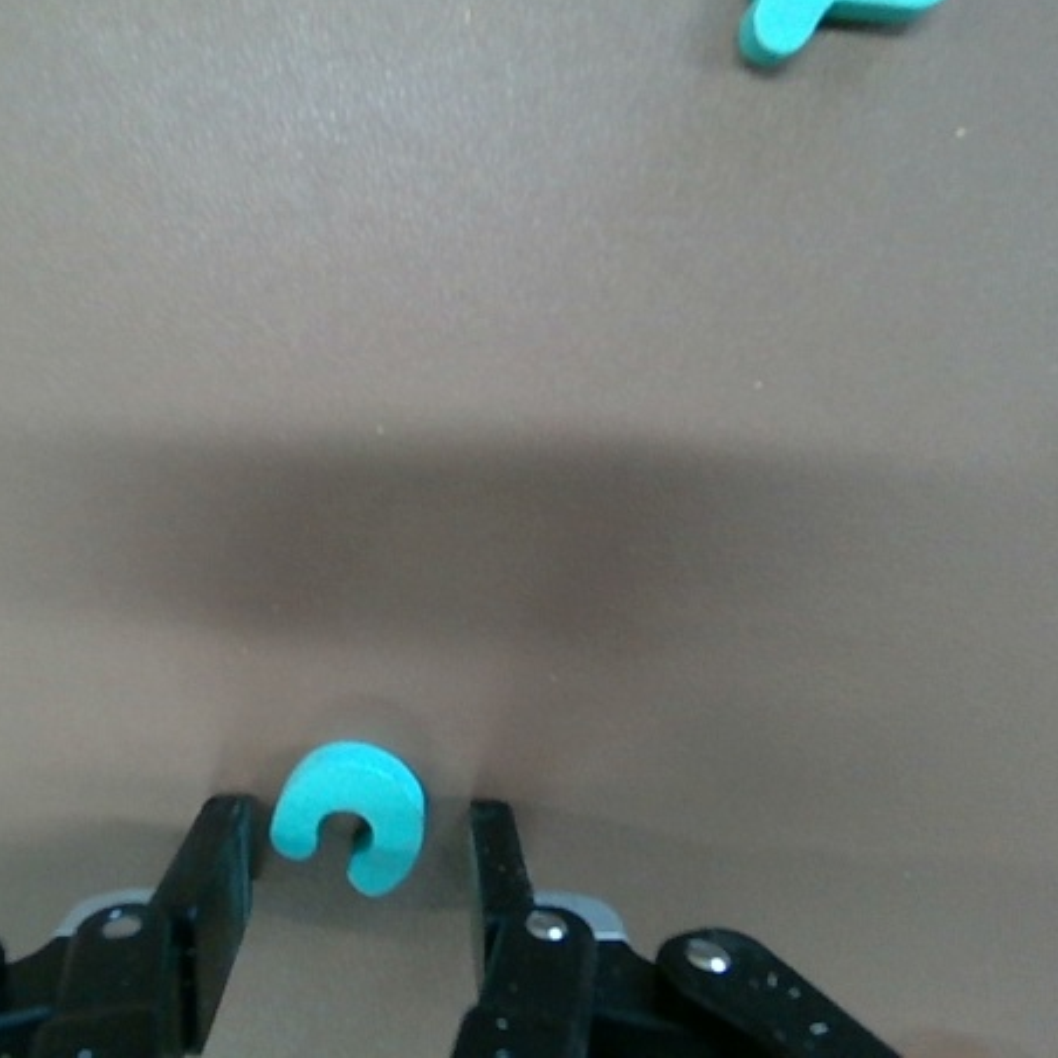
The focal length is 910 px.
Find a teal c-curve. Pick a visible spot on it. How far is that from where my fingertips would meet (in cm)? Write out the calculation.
Where the fingertips would meet: pixel (352, 849), depth ≈ 16.4 cm
Teal c-curve: pixel (347, 801), depth ≈ 14.9 cm
Forward = object depth - fingertip depth = 14.9 - 16.4 = -1.5 cm
Right of the fingertips ≈ 0.0 cm
Down from the fingertips ≈ -1.4 cm
Distance = √(forward² + right² + down²) = √((-1.5)² + 0.0² + (-1.4)²) = 2.1 cm
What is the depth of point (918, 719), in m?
0.150
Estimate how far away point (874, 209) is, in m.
0.133
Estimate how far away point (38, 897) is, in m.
0.160
